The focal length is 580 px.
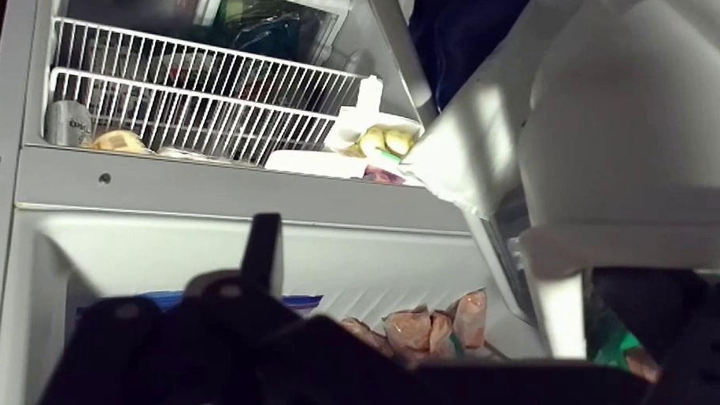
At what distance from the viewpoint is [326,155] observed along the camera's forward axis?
1087 millimetres

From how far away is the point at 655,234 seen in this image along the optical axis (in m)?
0.13

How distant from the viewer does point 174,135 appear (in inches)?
39.81

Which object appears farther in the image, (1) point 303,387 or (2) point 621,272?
(2) point 621,272

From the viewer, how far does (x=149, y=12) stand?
1339 millimetres

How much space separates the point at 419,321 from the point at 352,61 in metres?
0.80

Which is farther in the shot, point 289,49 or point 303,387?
point 289,49

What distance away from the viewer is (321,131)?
1.10 metres

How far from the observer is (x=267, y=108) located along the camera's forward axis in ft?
3.26

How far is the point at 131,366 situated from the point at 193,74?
1062 mm

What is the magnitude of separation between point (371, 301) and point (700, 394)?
658 mm

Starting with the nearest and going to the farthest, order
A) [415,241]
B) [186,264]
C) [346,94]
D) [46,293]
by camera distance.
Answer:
[46,293] → [186,264] → [415,241] → [346,94]

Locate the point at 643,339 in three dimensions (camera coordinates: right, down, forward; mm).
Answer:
(66, 32, 140)

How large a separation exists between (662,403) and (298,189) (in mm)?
538

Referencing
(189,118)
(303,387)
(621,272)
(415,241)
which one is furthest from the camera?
(189,118)

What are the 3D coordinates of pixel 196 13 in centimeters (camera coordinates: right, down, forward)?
(-39.1, -45.1, 134.0)

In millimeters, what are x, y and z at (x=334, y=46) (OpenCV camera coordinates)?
(-67, -407, 1484)

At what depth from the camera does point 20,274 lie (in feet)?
1.35

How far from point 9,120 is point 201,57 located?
1.971ft

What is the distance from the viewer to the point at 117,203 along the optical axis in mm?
489

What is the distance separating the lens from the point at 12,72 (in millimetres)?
535

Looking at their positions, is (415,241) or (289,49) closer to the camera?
(415,241)
